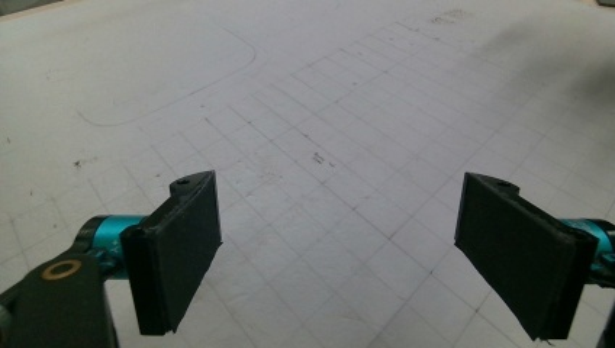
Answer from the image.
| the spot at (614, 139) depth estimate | 21.0 cm |
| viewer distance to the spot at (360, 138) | 20.7 cm |
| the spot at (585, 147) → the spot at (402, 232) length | 14.8 cm |
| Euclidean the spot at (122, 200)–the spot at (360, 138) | 14.6 cm |
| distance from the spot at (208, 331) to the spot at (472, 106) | 22.3 cm |
